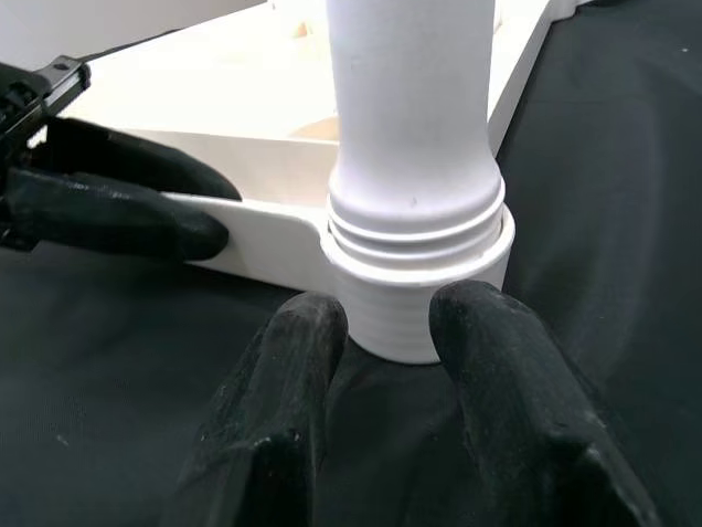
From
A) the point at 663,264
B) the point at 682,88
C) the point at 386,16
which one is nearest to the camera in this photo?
the point at 386,16

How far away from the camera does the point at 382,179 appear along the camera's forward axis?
10.6 centimetres

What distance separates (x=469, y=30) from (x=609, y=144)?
179 mm

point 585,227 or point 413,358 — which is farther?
point 585,227

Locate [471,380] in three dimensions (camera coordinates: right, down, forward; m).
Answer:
(0.021, 0.020, 0.078)

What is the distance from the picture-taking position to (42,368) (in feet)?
0.52

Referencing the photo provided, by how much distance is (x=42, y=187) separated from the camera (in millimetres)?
138

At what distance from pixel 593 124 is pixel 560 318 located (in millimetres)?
159

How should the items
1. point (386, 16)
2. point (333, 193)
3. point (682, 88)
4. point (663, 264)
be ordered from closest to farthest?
point (386, 16) → point (333, 193) → point (663, 264) → point (682, 88)

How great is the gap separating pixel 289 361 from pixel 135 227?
3.83 inches

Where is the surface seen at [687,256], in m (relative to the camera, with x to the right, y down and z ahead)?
(0.122, -0.002, 0.161)

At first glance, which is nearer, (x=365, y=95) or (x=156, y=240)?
(x=365, y=95)

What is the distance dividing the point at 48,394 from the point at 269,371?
0.411 ft

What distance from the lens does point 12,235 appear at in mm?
150

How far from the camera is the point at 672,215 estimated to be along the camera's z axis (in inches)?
7.07

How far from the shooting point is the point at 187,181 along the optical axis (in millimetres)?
175

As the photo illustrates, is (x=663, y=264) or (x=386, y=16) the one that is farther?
(x=663, y=264)

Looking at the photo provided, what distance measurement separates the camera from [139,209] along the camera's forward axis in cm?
14.0

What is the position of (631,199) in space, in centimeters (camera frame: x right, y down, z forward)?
(12.1, -2.8, 19.1)

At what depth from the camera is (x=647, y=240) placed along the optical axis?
0.558 ft

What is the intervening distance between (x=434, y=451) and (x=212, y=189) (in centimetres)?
12.2

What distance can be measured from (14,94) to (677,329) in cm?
22.0

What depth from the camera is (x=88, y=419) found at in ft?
0.46
